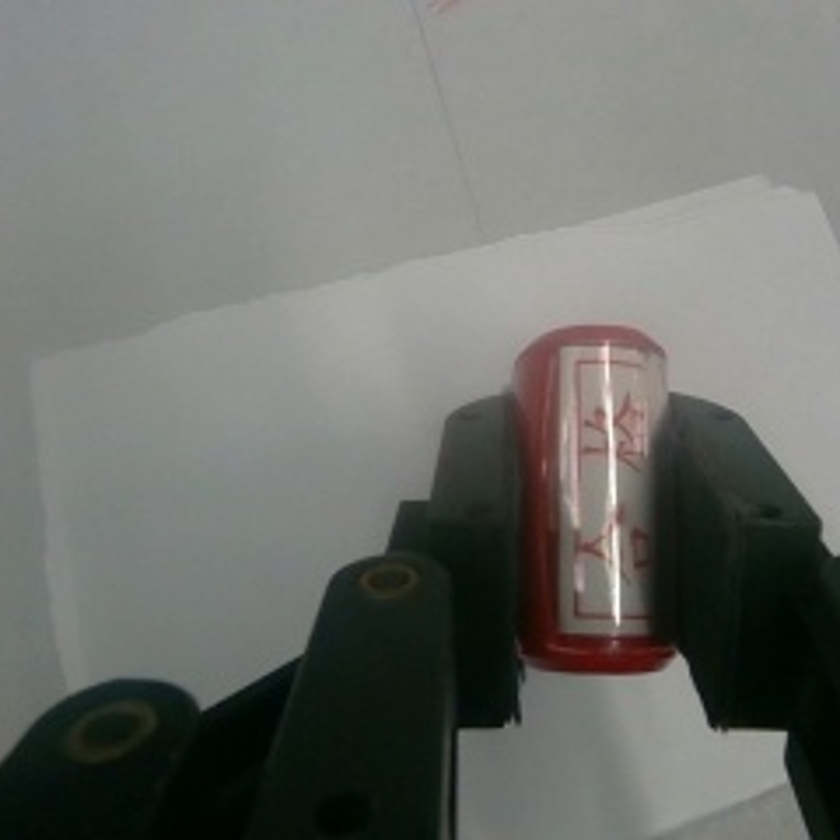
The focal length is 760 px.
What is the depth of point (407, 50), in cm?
15.2
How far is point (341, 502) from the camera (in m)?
0.13
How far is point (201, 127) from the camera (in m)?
0.14
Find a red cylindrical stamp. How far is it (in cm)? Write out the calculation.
Pixel: (589, 369)
Endpoints: (590, 327), (595, 669)
Apparent size = sqrt((595 - 590)^2 + (669 - 327)^2) = 342 px
Physical size: about 4.2 cm
Distance from the camera = focal length * physical size / apparent size = 760 * 4.2 / 342 = 9.3 cm
